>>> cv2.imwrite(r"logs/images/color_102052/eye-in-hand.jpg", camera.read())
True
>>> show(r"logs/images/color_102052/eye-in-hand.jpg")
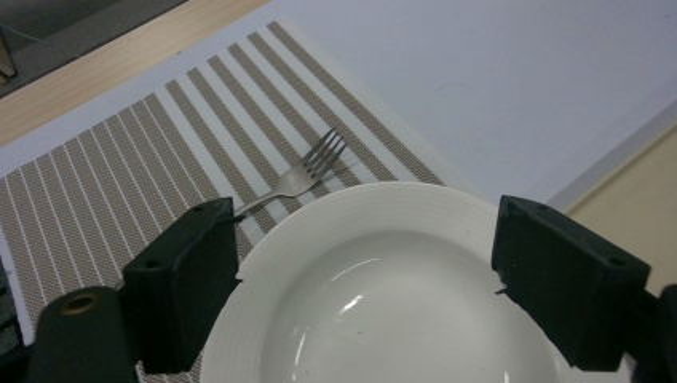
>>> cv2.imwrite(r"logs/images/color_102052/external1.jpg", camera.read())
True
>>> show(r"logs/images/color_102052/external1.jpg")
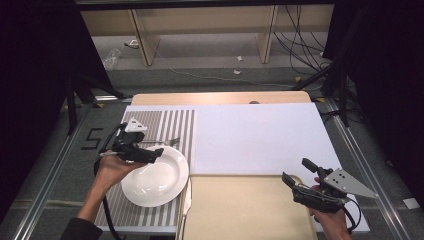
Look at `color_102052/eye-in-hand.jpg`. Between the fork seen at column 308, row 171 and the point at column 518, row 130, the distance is 0.167 metres.
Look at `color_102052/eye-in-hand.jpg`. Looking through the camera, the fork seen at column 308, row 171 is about 0.271 metres away.
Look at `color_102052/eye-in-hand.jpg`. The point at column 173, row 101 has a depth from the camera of 0.316 metres.
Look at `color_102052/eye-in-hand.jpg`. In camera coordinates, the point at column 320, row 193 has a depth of 0.262 metres.
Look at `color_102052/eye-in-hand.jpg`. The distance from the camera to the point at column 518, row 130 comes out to 0.270 metres.
